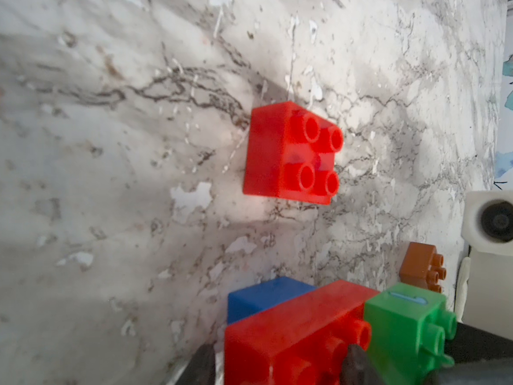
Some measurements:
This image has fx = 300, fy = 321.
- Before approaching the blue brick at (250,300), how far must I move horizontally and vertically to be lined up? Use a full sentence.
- In the wrist camera view, aligning the jaws with the blue brick at (250,300) takes a move of 0.008 metres to the left and 0.013 metres up.
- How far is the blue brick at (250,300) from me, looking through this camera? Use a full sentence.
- The estimated depth of the blue brick at (250,300) from the camera is 0.099 metres.
